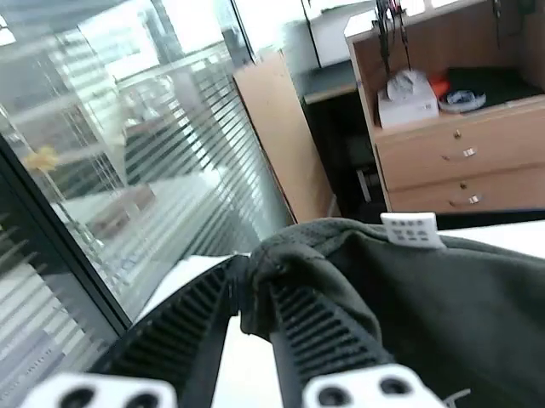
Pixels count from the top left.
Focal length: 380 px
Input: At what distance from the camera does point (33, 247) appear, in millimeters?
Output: about 599 millimeters
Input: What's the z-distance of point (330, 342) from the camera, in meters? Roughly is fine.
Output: about 0.09 meters
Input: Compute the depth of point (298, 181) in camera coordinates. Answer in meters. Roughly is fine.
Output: about 1.70 meters
